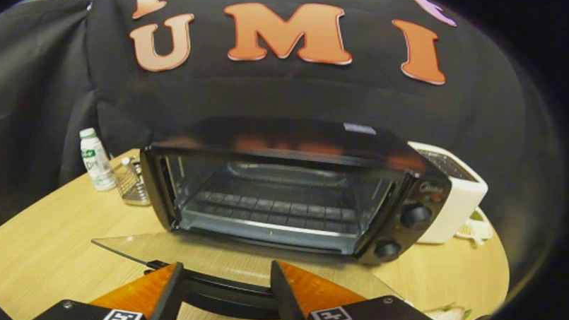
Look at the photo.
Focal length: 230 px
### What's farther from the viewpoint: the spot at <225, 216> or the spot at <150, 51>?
the spot at <150, 51>

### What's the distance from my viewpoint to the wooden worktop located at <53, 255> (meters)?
0.233 metres

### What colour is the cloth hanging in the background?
Black

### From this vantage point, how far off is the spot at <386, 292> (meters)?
0.262 metres

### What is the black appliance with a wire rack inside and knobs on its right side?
A toaster oven

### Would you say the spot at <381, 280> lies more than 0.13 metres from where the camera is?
yes

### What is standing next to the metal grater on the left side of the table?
A white and green bottle is standing next to the grater.

